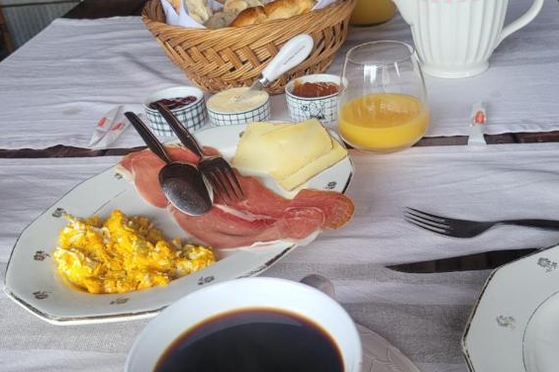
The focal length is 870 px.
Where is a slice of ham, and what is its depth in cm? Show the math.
Pixel: (245, 211)
Edge pixels: (123, 171), (342, 225)
Size in pixels = √((342 − 123)² + (225 − 171)²) = 226 px
Physical size ≈ 16.8 cm
Distance = focal length × physical size ÷ size in pixels = 870 × 16.8 ÷ 226 = 64.7 cm
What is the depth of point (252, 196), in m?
0.67
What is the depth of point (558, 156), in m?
0.73
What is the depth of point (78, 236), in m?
0.62
